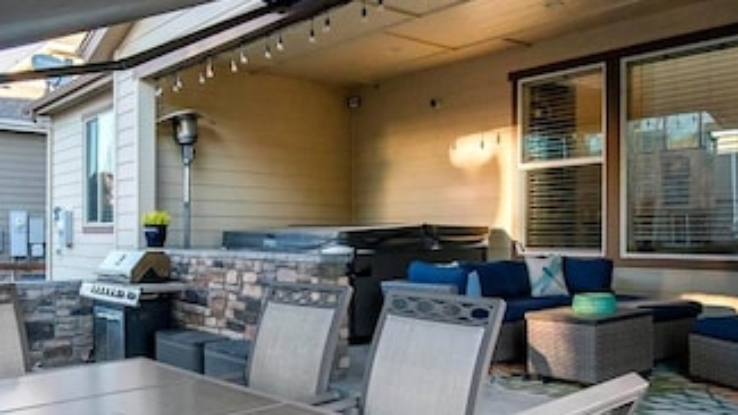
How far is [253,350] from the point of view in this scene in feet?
10.2

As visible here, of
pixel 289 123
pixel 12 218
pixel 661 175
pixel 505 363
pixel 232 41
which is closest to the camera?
pixel 232 41

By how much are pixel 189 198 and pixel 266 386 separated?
447 cm

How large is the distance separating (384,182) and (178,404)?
22.3 feet

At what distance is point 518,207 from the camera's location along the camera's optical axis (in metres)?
7.99

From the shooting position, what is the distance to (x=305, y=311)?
2988mm

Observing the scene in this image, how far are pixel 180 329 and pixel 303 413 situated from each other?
379 centimetres

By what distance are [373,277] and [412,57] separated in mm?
2789

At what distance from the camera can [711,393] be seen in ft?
16.2

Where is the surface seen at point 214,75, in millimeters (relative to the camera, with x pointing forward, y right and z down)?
(7414, -1745, -1472)

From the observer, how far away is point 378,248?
22.1ft

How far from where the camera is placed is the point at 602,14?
6915mm

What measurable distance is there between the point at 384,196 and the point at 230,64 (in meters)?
2.81

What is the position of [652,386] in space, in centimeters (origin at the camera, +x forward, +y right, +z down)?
(517, 198, 128)

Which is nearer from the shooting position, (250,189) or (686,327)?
(686,327)

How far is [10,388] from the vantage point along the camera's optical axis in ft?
8.33

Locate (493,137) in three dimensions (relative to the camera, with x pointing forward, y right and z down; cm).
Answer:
(817, 140, -81)

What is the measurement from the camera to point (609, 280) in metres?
6.92

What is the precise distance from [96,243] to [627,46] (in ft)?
20.3

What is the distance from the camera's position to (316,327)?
292cm

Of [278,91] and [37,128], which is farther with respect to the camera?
[37,128]

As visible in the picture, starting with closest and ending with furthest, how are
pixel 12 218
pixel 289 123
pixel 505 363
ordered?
pixel 505 363 → pixel 289 123 → pixel 12 218
